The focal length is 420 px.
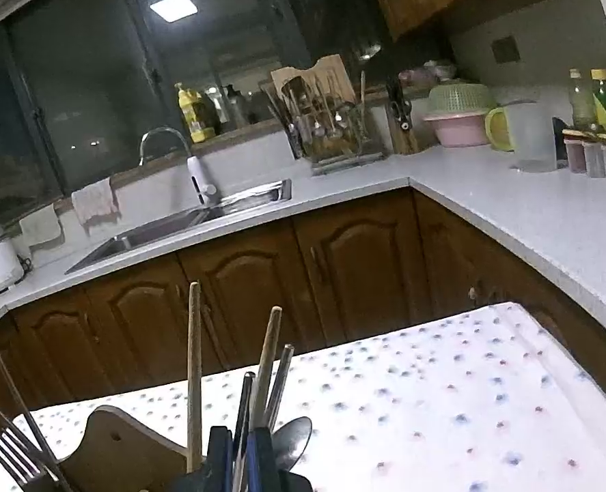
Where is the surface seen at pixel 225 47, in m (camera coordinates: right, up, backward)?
(-0.307, 0.906, -1.722)

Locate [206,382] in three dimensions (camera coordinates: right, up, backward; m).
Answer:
(-0.124, -0.177, -0.517)

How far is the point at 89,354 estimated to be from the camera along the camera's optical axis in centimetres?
130.9

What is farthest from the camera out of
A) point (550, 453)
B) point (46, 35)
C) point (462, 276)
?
point (46, 35)

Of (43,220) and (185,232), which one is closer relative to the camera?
(185,232)

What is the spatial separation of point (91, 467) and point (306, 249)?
3.469ft

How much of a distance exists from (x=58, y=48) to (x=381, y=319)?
1920 millimetres

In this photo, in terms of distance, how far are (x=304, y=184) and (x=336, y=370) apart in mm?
1051

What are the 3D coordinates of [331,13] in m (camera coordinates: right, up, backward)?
(0.165, 1.046, -1.680)

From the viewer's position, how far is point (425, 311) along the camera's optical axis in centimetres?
129.7

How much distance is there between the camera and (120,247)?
1517mm

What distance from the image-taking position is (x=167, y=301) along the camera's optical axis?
49.68 inches

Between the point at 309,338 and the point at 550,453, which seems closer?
the point at 550,453

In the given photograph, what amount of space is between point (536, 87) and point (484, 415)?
4.113ft

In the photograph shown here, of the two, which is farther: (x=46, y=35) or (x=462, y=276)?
(x=46, y=35)

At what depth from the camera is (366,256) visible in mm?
1242

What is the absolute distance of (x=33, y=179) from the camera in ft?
6.003

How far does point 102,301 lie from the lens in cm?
125.5

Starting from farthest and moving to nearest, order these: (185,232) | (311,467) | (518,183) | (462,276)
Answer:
1. (185,232)
2. (462,276)
3. (518,183)
4. (311,467)

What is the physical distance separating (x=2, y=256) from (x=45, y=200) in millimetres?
470

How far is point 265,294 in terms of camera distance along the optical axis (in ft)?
4.154

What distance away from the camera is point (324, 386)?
1.477 ft

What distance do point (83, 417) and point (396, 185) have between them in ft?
3.249
